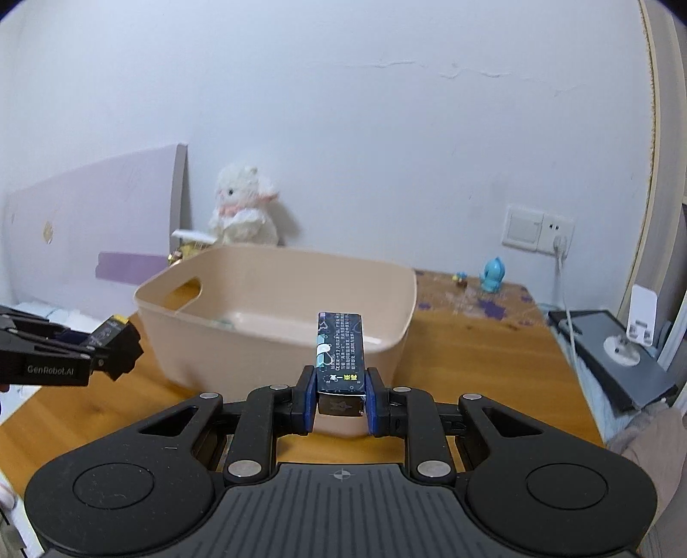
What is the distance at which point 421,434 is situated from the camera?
0.07m

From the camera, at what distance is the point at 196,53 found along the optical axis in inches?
23.22

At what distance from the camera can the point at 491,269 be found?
61.0 cm

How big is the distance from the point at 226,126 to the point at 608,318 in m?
1.06

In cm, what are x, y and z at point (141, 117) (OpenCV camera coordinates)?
(-59.0, -54.6, 70.0)

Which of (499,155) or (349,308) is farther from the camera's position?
(499,155)

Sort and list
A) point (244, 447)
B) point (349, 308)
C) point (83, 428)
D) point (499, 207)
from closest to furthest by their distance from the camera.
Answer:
point (244, 447) → point (83, 428) → point (349, 308) → point (499, 207)

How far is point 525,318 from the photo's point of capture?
0.53 meters

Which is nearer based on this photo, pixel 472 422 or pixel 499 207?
pixel 472 422

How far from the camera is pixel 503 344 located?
458 mm

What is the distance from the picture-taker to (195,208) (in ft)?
2.61

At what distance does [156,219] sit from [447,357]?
770mm

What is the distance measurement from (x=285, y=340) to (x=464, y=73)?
64.7cm

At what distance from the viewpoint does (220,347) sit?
27.0 centimetres

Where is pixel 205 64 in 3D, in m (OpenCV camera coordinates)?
(-0.344, -0.610, 0.602)

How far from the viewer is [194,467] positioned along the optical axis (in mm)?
54

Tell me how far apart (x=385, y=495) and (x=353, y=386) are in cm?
7.9

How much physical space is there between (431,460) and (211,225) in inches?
27.67

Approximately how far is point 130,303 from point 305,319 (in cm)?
70.0

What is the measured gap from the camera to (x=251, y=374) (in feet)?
0.91

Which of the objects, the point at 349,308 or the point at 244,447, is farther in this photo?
the point at 349,308

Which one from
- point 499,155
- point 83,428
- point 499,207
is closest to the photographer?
point 83,428

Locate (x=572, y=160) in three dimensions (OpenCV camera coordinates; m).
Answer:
(0.516, -0.314, 0.523)
